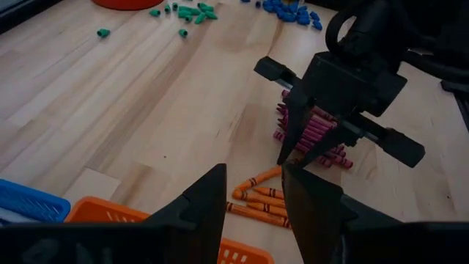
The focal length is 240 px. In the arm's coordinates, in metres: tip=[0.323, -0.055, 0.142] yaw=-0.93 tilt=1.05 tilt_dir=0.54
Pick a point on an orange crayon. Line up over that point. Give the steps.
Orange crayon: at (237, 209)
Going straight down, the gripper lands at: (229, 236)
Offset right in the image ≈ 0.014 m
Offset up in the image ≈ 0.042 m
Image right, in the arm's axes = (cos(yaw), sin(yaw)) = (cos(-0.93), sin(-0.93)) = (0.598, -0.802)
Image up, in the arm's axes = (-sin(yaw), cos(yaw)) = (0.802, 0.598)
Move = offset right × image right + offset up × image up = 0.014 × (0.598, -0.802) + 0.042 × (0.802, 0.598) = (0.042, 0.014) m
Goal = tip + move = (0.323, -0.055) + (0.042, 0.014) = (0.365, -0.041) m
Length of the move = √(0.042² + 0.014²) = 0.044 m
Lined up to begin with (within 0.02 m)? 0.044 ≥ 0.02, so no
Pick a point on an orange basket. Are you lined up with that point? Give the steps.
Orange basket: at (93, 210)
Going straight down, the gripper lands at: (229, 236)
Offset right in the image ≈ -0.105 m
Offset up in the image ≈ 0.016 m
Image right, in the arm's axes = (cos(yaw), sin(yaw)) = (cos(-0.93), sin(-0.93)) = (0.598, -0.802)
Image up, in the arm's axes = (-sin(yaw), cos(yaw)) = (0.802, 0.598)
Move = offset right × image right + offset up × image up = -0.105 × (0.598, -0.802) + 0.016 × (0.802, 0.598) = (-0.050, 0.094) m
Goal = tip + move = (0.323, -0.055) + (-0.050, 0.094) = (0.273, 0.039) m
Length of the move = √((-0.050)² + 0.094²) = 0.106 m
Lined up (within 0.02 m)? 0.106 ≥ 0.02, so no
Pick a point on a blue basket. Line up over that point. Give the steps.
Blue basket: at (37, 204)
Going straight down, the gripper lands at: (229, 236)
Offset right in the image ≈ -0.155 m
Offset up in the image ≈ 0.023 m
Image right, in the arm's axes = (cos(yaw), sin(yaw)) = (cos(-0.93), sin(-0.93)) = (0.598, -0.802)
Image up, in the arm's axes = (-sin(yaw), cos(yaw)) = (0.802, 0.598)
Move = offset right × image right + offset up × image up = -0.155 × (0.598, -0.802) + 0.023 × (0.802, 0.598) = (-0.074, 0.138) m
Goal = tip + move = (0.323, -0.055) + (-0.074, 0.138) = (0.249, 0.083) m
Length of the move = √((-0.074)² + 0.138²) = 0.157 m
Lined up to begin with (within 0.02 m)? 0.157 ≥ 0.02, so no
